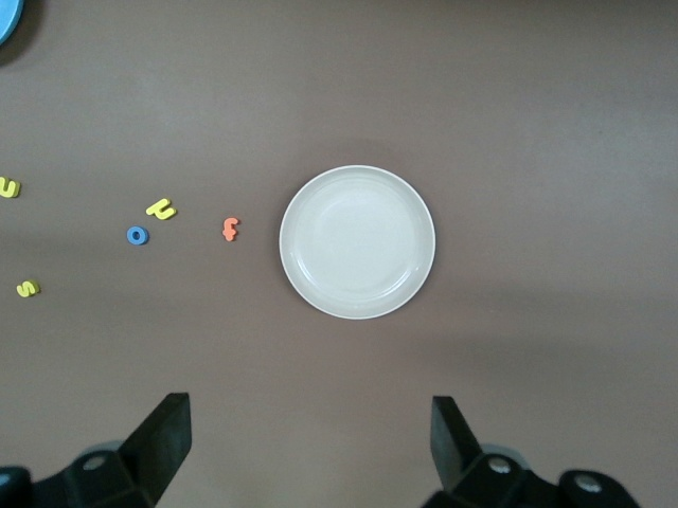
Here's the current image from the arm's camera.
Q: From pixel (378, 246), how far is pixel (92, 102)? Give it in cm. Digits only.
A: 41.7
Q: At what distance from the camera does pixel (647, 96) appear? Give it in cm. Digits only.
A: 50.3
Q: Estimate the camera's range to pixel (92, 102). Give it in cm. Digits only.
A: 52.7
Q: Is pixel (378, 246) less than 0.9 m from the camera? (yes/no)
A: Yes.
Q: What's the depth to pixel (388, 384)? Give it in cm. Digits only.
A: 57.9
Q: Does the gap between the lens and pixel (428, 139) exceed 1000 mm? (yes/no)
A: No.
